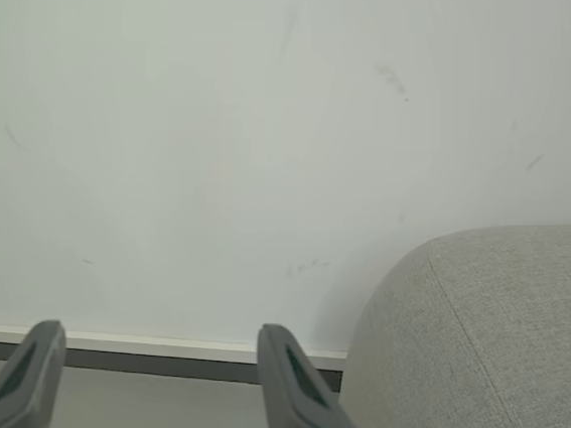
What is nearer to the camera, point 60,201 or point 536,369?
point 536,369

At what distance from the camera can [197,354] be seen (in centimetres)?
68.8

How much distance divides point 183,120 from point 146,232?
0.15m

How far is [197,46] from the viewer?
535 mm

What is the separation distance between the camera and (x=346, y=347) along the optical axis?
702mm

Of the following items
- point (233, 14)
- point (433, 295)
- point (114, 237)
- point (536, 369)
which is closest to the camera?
point (536, 369)

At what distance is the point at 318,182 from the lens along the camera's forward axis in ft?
1.97

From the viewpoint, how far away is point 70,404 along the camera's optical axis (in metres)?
0.64

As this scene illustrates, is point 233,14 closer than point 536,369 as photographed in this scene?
No

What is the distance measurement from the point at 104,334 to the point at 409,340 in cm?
47.3

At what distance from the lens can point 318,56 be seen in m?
0.55

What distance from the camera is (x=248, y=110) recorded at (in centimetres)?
56.4

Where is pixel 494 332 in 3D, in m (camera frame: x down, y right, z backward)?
(0.078, 0.132, -0.343)

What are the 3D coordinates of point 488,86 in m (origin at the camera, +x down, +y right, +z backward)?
(-0.122, 0.193, -0.564)

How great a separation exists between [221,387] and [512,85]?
1.675ft

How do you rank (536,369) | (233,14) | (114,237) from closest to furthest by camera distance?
1. (536,369)
2. (233,14)
3. (114,237)

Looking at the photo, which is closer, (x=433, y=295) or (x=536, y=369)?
(x=536, y=369)

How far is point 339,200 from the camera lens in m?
0.61

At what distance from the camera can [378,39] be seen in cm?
54.2

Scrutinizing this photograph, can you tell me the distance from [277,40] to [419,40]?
135mm

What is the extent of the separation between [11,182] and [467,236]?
1.695 feet

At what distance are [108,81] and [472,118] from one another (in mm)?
385

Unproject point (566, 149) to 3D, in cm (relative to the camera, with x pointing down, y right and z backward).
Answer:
(-6.2, 28.3, -59.3)
